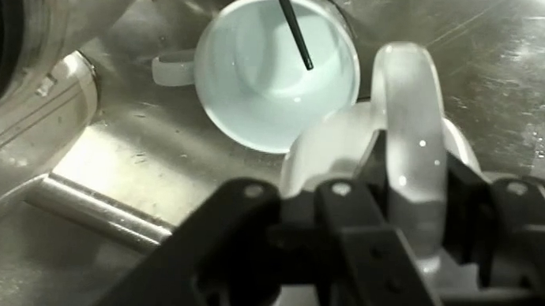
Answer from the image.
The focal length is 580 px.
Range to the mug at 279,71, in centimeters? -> Depth: 35.9 centimeters.
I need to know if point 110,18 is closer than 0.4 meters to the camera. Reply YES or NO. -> YES
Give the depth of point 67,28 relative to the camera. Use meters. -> Roughly 0.212 meters.
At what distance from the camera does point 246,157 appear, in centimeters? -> Depth: 40.3 centimeters.
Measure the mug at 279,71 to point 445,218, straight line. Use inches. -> It comes to 9.1 inches.
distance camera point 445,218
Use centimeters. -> I'd say 14.2 centimeters.
